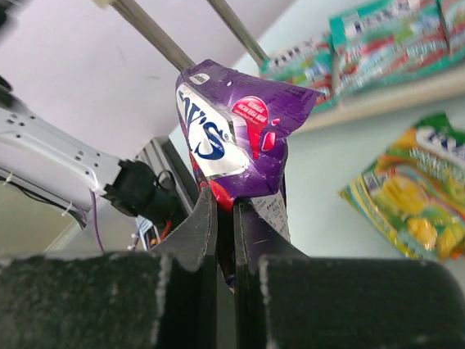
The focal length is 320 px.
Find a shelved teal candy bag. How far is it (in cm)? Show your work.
Position in the image: (389, 41)
Edges: (335, 49), (441, 24)
Apparent size = √((441 - 335)² + (49 - 24)²) = 109 px
Actual size ≈ 13.3 cm
Distance = focal length · actual size / apparent size = 320 · 13.3 / 109 = 39.0 cm
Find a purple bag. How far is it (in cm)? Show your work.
Position in the image: (238, 117)
Edges: (216, 198), (252, 76)
Apparent size = √((252 - 216)² + (198 - 76)²) = 127 px
Actual size ≈ 5.2 cm
Distance = focal length · actual size / apparent size = 320 · 5.2 / 127 = 13.1 cm
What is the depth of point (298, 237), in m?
0.428
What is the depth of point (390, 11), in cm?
43.6
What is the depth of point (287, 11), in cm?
80.7
